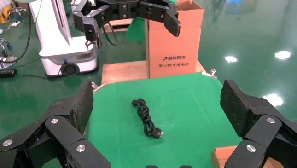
Q1. How far from the camera would you say the surface at [86, 59] is? A rough figure will do. Tell me briefly.
A1. Estimated at 90 inches.

Q2. How far from the camera would you say the surface at [131, 127] is? A rough figure will do. Tell me briefly.
A2. Estimated at 29 inches.

Q3. How far from the camera would you say the surface at [149, 150] is? A rough figure will do. Tell me briefly.
A3. Estimated at 26 inches.

Q4. How far from the camera would you say the surface at [92, 126] is? A rough figure will do. Tell me briefly.
A4. Estimated at 29 inches.

Q5. How far from the camera would you say the surface at [142, 99] is? A rough figure will do. Tell me briefly.
A5. Estimated at 33 inches.

Q6. How far from the camera would you say the surface at [138, 108] is? A rough figure will do. Tell me briefly.
A6. Estimated at 32 inches.

Q7. Judging from the image, how far is the surface at [138, 108] from the surface at [142, 99]? A rough figure will do. Tell me briefly.
A7. My estimate is 2 inches.

Q8. How far is the surface at [192, 83] away from the surface at [149, 150]? A rough figure will do. Tell me briefly.
A8. Looks like 17 inches.

